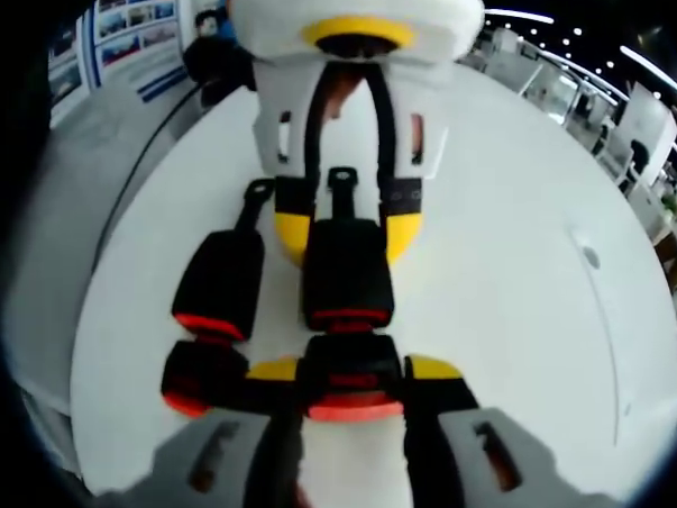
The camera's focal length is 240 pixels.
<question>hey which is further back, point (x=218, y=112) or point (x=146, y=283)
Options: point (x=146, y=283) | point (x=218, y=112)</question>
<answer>point (x=218, y=112)</answer>
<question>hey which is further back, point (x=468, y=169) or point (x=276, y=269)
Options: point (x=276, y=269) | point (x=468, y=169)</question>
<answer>point (x=468, y=169)</answer>
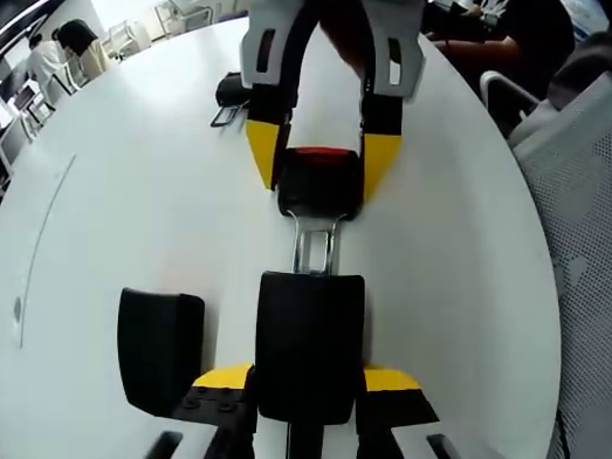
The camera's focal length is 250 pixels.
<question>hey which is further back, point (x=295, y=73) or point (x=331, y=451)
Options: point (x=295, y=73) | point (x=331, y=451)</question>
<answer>point (x=295, y=73)</answer>
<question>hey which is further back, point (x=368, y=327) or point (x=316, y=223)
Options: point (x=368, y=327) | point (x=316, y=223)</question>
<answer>point (x=316, y=223)</answer>
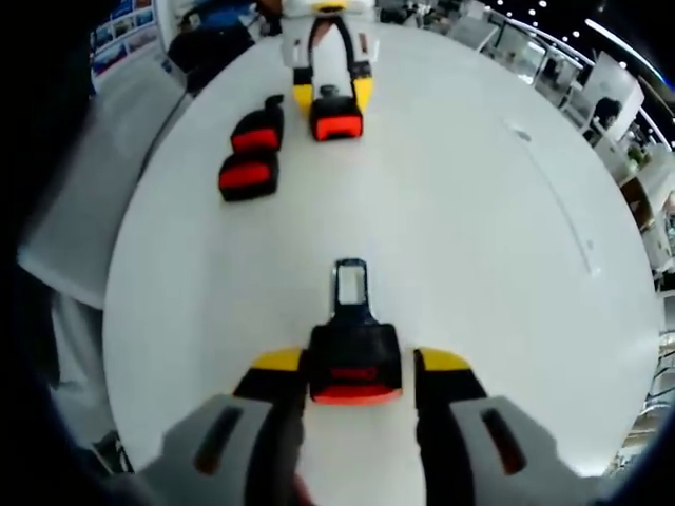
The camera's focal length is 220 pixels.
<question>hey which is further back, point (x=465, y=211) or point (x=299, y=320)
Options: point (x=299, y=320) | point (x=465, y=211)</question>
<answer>point (x=465, y=211)</answer>
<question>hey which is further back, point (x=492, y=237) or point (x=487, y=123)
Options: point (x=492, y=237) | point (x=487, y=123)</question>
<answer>point (x=487, y=123)</answer>
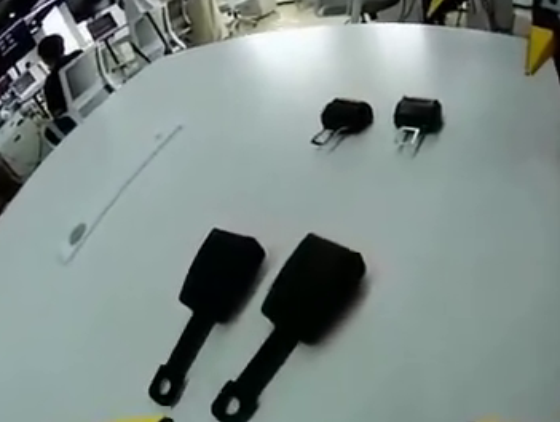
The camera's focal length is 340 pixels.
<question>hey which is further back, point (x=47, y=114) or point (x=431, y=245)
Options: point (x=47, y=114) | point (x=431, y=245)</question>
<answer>point (x=47, y=114)</answer>
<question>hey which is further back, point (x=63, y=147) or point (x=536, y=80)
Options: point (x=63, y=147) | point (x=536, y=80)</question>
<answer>point (x=63, y=147)</answer>
